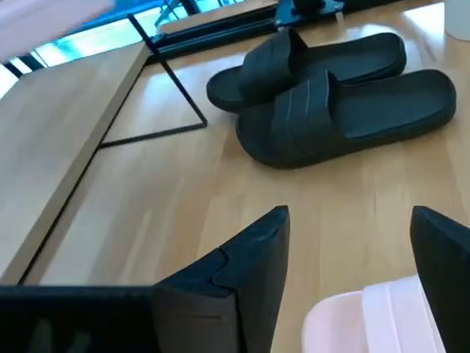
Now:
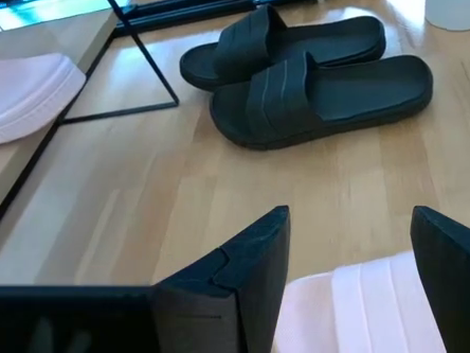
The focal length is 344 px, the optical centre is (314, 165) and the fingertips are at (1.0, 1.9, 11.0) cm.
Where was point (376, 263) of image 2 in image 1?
[406, 280]
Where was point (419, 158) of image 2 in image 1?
[446, 172]
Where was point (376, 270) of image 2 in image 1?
[406, 288]
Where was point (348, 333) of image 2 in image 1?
[381, 352]
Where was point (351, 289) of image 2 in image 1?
[382, 307]
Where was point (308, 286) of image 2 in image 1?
[339, 305]
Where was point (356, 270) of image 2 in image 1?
[385, 288]
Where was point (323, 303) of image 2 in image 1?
[355, 322]
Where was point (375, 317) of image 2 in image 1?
[407, 336]
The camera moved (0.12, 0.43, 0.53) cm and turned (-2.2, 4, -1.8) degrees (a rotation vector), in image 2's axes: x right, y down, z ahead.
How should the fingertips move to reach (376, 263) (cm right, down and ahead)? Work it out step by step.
In image 1: (406, 280)
Lens distortion: small
Corrected for the turn = (406, 280) rotated by (2.2, -4, 1.8) degrees = (376, 266)
Parallax in y = 266 - 263 = 3 px, too small to triangulate
Estimated depth ≈ 24.9 cm
Right of the camera = (x - centre x) * depth / focal length = (376 - 314) * 24.9 / 344 = 4.5 cm
Down from the camera = (y - centre y) * depth / focal length = (263 - 165) * 24.9 / 344 = 7.1 cm
From the fingertips = (right, down, depth) - fingertips = (4.5, 7.1, 24.9) - (1.0, 1.9, 11.0) = (3.5, 5.2, 13.9) cm
Between the fingers? no
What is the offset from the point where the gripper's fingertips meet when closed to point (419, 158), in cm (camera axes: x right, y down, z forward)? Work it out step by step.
In image 1: (446, 172)
Lens distortion: small
Corrected for the turn = (446, 172) rotated by (2.2, -4, 1.8) degrees = (419, 162)
Parallax in y = 162 - 158 = 4 px, too small to triangulate
Estimated depth ≈ 35.8 cm
Right of the camera = (x - centre x) * depth / focal length = (419 - 314) * 35.8 / 344 = 10.9 cm
Down from the camera = (y - centre y) * depth / focal length = (158 - 165) * 35.8 / 344 = -0.7 cm
From the fingertips = (right, down, depth) - fingertips = (10.9, -0.7, 35.8) - (1.0, 1.9, 11.0) = (9.9, -2.6, 24.8) cm
Between the fingers? no
